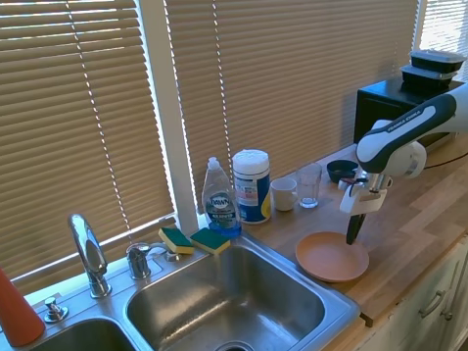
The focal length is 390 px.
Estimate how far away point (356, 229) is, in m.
1.088
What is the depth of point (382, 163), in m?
0.885
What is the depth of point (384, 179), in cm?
102.6
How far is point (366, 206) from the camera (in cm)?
106.2
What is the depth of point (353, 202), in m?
0.990
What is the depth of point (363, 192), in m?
1.013
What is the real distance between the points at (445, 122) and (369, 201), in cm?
34.1
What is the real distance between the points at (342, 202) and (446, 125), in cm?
32.4
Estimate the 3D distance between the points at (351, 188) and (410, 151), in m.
0.168
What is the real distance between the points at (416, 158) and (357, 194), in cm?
16.5
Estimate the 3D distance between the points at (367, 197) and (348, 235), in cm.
12.5
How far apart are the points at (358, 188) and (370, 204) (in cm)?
10.9
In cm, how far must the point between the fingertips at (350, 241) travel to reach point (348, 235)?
2.1
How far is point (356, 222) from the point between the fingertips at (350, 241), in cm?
7.0
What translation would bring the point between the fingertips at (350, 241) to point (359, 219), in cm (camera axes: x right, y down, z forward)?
2.1, -6.5, -3.4
